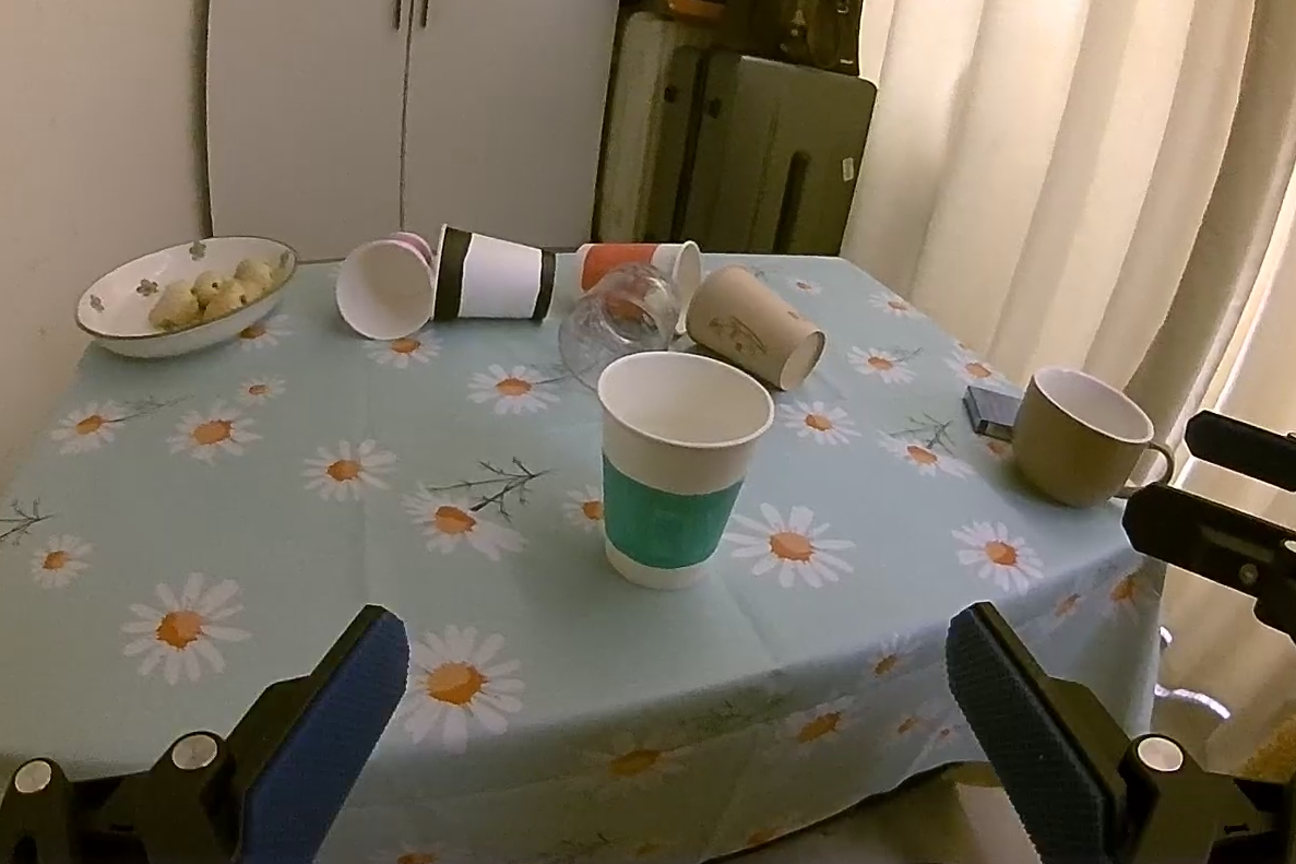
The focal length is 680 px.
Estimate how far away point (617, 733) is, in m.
0.255
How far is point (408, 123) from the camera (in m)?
1.411
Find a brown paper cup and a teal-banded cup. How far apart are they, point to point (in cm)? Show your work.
Brown paper cup: at (741, 318), depth ≈ 47.8 cm
Teal-banded cup: at (687, 421), depth ≈ 29.8 cm
Difference across the image ≈ 8.5 cm
Depth difference = 47.8 - 29.8 = 18.0 cm
Straight-line distance = sqrt(difference across the image^2 + depth difference^2) = sqrt(8.5^2 + 18.0^2) = 19.9 cm
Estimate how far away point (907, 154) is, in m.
1.271
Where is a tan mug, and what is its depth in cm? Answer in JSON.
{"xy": [1081, 436], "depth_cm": 38.1}
